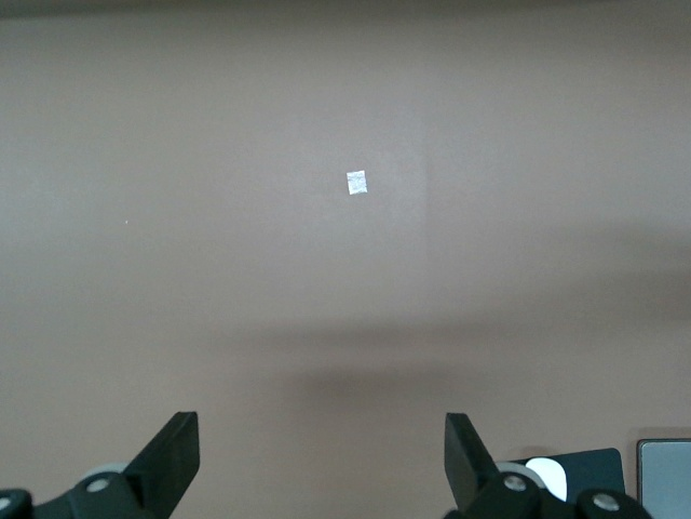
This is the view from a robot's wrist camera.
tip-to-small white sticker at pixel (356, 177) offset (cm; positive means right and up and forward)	(2.0, 14.2, 41.2)
